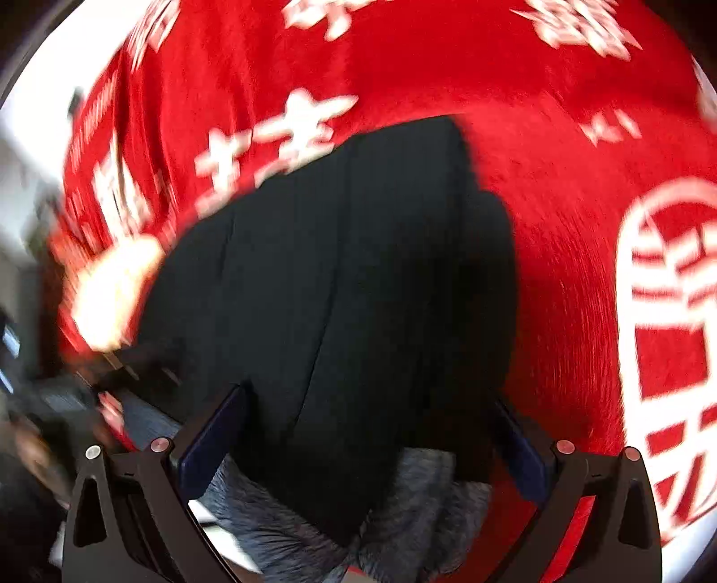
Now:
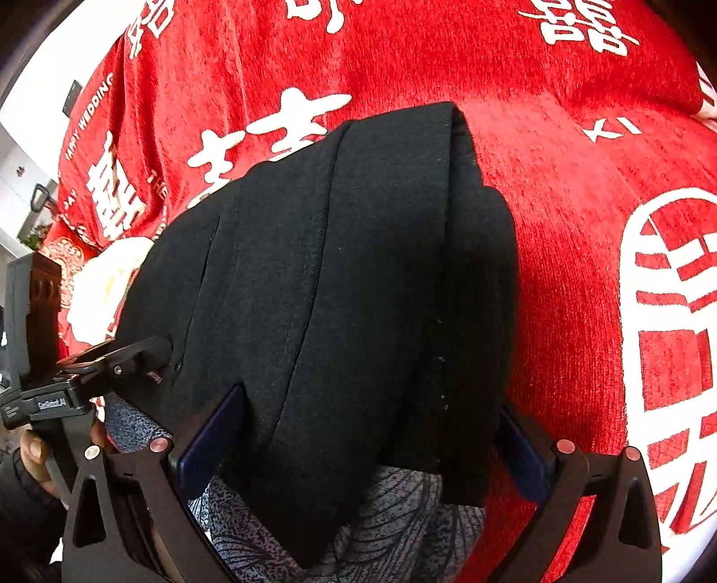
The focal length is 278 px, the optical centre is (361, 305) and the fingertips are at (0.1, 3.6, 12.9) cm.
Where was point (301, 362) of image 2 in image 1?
[319, 360]
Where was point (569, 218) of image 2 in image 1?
[568, 218]
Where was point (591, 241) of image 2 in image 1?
[589, 240]
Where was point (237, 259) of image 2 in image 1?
[252, 265]
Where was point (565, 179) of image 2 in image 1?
[565, 180]
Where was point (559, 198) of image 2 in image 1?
[558, 199]
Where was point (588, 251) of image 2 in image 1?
[585, 250]
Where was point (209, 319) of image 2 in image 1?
[223, 321]
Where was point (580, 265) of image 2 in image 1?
[577, 263]
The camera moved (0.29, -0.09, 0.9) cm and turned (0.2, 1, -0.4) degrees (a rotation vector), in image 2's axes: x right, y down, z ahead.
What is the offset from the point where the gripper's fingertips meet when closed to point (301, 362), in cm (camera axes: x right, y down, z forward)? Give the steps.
Match in image 1: (319, 360)
Lens distortion: too large to triangulate
Estimated depth ~ 9.0 cm
Right of the camera = (x - centre x) * depth / focal length = (301 - 361) * 9.0 / 278 = -1.9 cm
Down from the camera = (y - centre y) * depth / focal length = (362 - 305) * 9.0 / 278 = 1.8 cm
Offset = (right, down, depth) - fingertips = (-1.9, 1.8, 9.0) - (0.1, 3.6, 12.9) = (-2.0, -1.8, -3.9) cm
Between the fingers? no
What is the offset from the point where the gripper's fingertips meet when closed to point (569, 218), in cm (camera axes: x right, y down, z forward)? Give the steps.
Match in image 1: (568, 218)
Lens distortion: too large to triangulate
Estimated depth ~ 12.8 cm
Right of the camera ~ 12.8 cm
Down from the camera ~ -5.3 cm
Offset = (right, down, depth) - fingertips = (12.8, -5.3, 12.8) - (0.1, 3.6, 12.9) = (12.7, -8.9, -0.1) cm
Between the fingers? no
